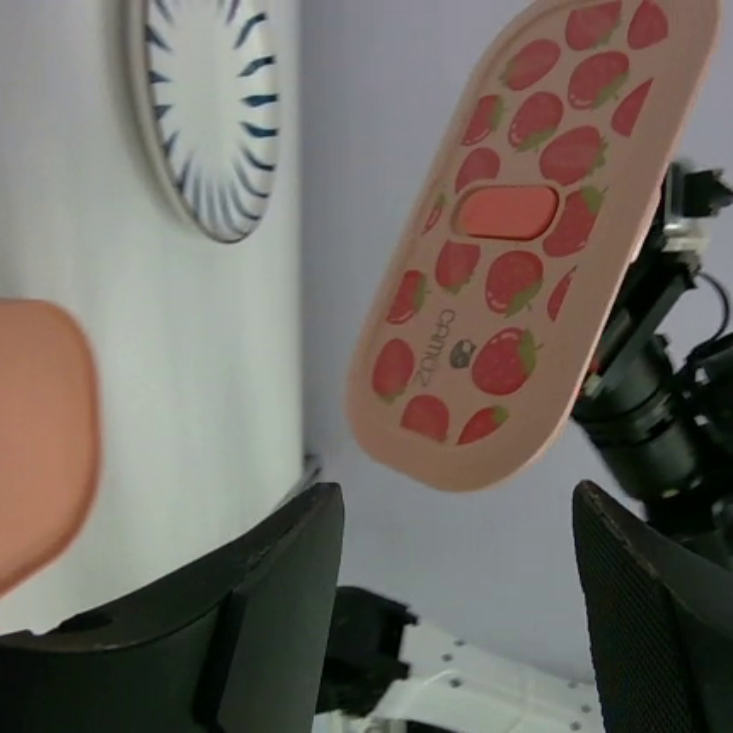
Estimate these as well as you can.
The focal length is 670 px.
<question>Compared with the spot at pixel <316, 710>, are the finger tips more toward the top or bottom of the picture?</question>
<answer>The finger tips are closer to the top edge than the spot at pixel <316, 710>.</answer>
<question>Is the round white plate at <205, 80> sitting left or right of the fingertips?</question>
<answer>For the round white plate at <205, 80>, it's left.</answer>
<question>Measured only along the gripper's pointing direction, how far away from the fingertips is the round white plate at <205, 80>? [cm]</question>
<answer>That'd be 36.8 cm.</answer>
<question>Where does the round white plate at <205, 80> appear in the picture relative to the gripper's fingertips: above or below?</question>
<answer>In the picture, the round white plate at <205, 80> is above the gripper's fingertips.</answer>
